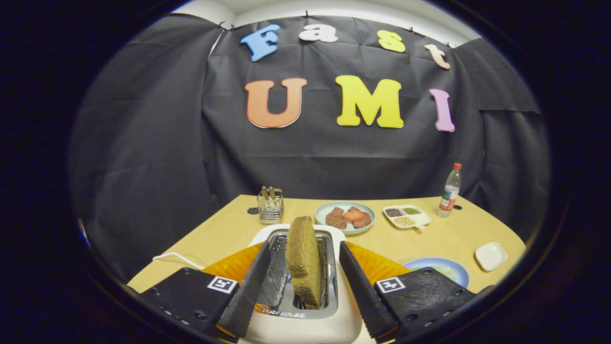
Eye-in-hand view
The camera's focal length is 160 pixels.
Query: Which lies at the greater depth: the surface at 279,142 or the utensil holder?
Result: surface at 279,142
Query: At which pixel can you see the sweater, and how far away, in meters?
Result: No sweater in this image.
